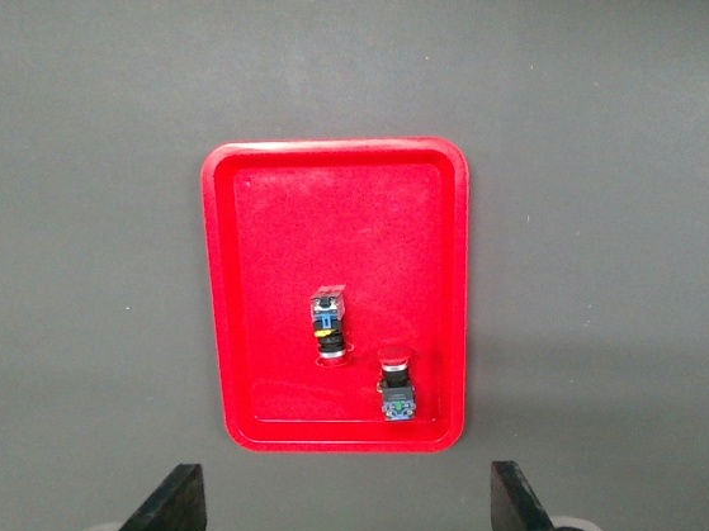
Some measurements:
### Where does the red tray near 264,255 sit laterally compared with the fingertips (cm)? Tell me briefly.
Estimate: 11.5cm left.

### Quick one: depth of the red tray near 264,255 (cm)? Tell me briefly.
The depth is 53.0cm.

### Which direction, up or down in its own view, must the hand go to point right at the red tray near 264,255? Tell me briefly.
Up in the wrist-cam view.

